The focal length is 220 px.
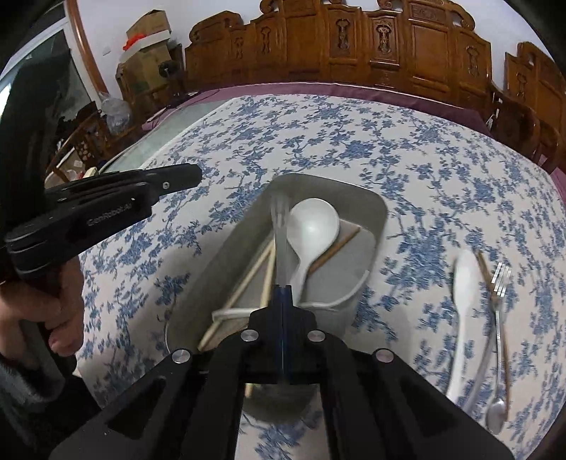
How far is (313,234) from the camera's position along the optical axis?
21.6 centimetres

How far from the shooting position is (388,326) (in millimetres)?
167

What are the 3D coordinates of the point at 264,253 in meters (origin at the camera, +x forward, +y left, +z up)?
(0.231, 0.019, -0.016)

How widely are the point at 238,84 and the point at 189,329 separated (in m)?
1.596

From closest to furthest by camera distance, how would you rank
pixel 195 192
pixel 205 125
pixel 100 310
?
1. pixel 100 310
2. pixel 195 192
3. pixel 205 125

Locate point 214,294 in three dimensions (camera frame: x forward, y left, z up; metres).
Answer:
(0.190, 0.062, -0.051)

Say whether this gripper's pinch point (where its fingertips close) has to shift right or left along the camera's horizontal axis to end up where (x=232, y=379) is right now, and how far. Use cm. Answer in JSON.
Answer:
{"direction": "left", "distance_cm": 1.7}

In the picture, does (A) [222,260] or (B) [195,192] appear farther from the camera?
(B) [195,192]

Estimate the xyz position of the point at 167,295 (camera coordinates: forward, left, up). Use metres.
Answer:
(0.226, 0.135, -0.067)

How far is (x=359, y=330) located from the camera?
172mm

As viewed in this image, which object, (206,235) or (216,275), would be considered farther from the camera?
(206,235)

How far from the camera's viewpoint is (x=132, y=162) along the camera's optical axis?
0.508m

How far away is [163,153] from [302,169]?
15.11 inches

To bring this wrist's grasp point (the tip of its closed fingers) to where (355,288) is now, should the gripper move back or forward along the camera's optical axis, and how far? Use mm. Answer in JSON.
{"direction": "forward", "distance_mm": 60}

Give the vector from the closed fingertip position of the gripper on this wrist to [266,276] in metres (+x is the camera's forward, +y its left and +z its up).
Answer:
(0.087, 0.017, -0.001)

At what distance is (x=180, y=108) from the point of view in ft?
2.440

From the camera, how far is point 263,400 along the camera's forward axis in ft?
0.480

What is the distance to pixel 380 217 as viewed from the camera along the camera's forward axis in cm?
19.3

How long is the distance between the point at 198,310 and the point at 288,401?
0.111 meters

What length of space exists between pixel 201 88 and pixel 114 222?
1.880 m

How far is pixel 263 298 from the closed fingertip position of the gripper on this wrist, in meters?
0.078

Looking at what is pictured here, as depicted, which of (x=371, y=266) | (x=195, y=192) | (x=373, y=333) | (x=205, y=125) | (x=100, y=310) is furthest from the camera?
(x=205, y=125)

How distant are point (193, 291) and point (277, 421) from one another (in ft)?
0.434

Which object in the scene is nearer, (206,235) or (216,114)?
(206,235)

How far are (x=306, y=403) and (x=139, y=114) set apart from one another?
1928 mm

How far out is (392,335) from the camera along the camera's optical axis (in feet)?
0.530

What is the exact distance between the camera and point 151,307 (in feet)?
0.720
